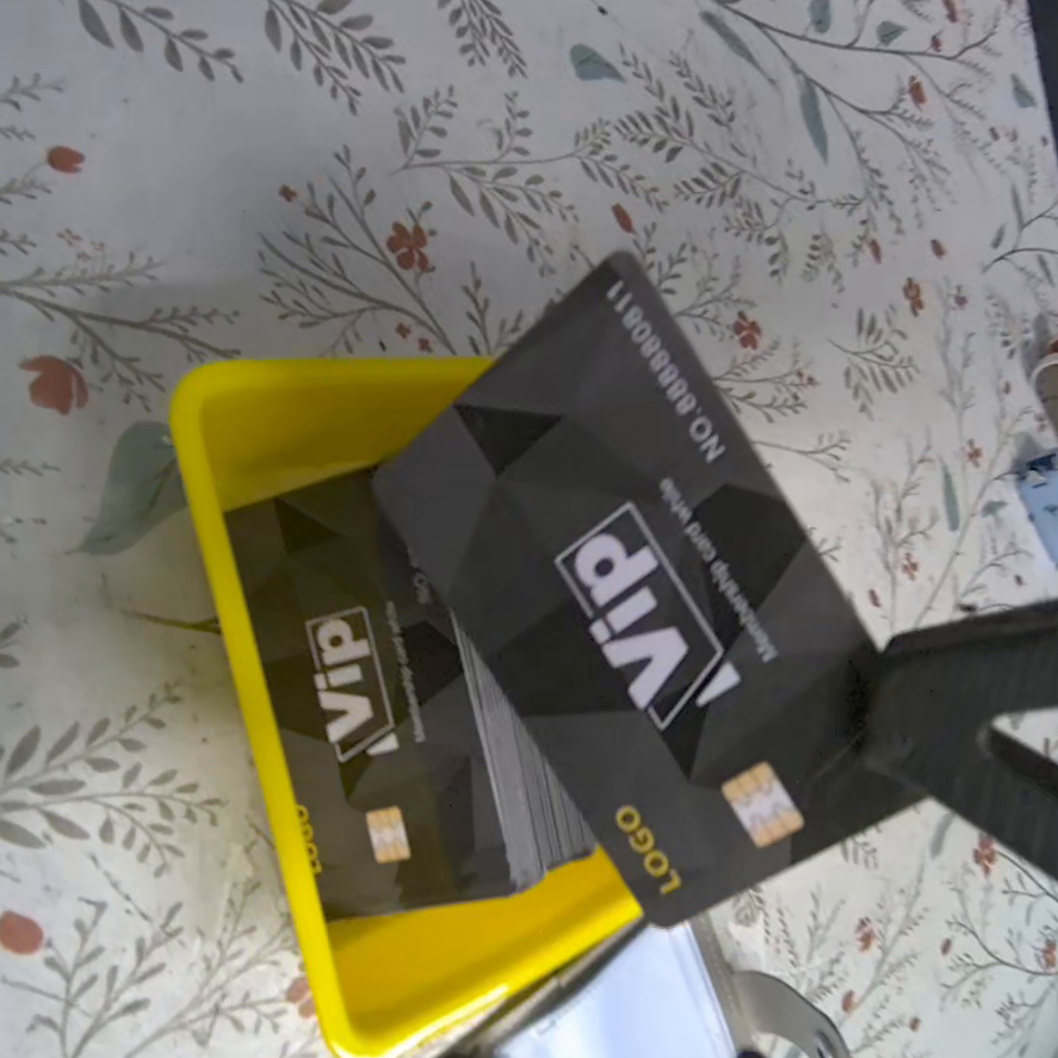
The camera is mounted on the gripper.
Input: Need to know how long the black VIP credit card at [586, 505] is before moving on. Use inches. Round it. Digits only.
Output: 3
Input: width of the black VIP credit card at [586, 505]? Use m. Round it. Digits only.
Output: 0.05
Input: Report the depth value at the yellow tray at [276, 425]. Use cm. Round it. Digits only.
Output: 17
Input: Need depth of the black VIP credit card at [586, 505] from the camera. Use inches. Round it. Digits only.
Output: 5
